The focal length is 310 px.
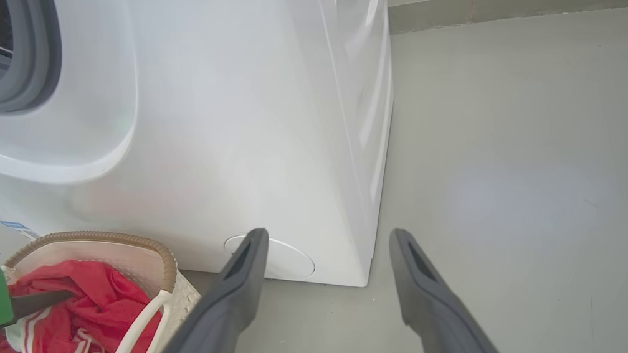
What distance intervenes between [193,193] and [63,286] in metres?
0.245

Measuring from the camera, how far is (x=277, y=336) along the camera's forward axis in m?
0.350

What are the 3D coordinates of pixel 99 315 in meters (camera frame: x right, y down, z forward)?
(-0.243, 0.158, 0.339)

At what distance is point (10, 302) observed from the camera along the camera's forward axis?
28.6 cm

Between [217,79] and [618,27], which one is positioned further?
[618,27]

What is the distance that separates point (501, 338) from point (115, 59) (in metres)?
0.393

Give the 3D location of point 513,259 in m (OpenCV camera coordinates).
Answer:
(0.224, 0.094, 0.338)

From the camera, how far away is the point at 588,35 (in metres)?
0.568

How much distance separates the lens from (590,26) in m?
0.585

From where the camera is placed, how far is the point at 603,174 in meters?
0.378

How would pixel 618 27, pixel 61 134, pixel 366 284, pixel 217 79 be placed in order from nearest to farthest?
pixel 217 79
pixel 61 134
pixel 366 284
pixel 618 27

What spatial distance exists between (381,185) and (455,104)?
8.86 inches

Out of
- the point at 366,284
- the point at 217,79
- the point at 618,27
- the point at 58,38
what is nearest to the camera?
the point at 217,79

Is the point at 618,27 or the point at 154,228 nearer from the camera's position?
the point at 154,228

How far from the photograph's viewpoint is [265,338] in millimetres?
352

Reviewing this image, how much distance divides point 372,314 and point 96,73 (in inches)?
13.14

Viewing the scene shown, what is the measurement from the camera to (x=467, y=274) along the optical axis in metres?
0.339

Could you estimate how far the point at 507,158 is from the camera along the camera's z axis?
43.6cm

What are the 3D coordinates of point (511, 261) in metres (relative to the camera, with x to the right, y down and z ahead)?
(0.222, 0.096, 0.336)

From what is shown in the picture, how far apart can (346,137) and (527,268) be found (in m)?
0.266

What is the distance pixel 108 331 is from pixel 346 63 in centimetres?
38.8

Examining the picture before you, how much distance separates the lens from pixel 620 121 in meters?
0.424

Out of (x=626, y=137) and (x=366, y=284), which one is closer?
(x=366, y=284)
